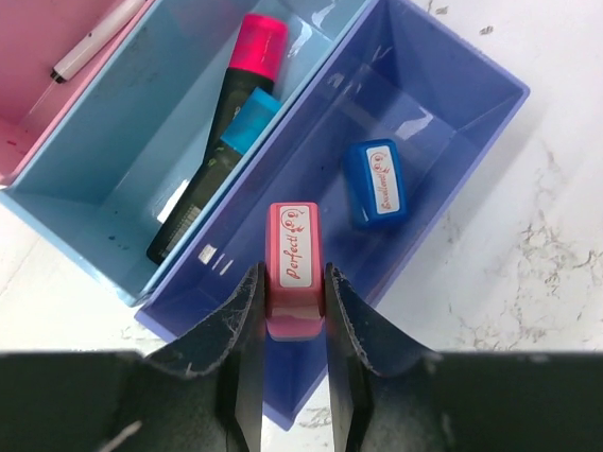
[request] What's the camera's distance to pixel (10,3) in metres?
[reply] 0.197 metres
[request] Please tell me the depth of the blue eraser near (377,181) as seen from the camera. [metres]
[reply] 0.180 metres
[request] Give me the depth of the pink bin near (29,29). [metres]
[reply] 0.213 metres
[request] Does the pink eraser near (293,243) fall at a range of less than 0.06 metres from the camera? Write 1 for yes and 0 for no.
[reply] 0
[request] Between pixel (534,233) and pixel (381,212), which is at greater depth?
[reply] Pixel (534,233)
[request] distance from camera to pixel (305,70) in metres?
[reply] 0.236 metres
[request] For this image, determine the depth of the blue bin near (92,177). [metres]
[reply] 0.214 metres
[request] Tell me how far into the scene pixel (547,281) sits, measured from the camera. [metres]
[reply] 0.228 metres
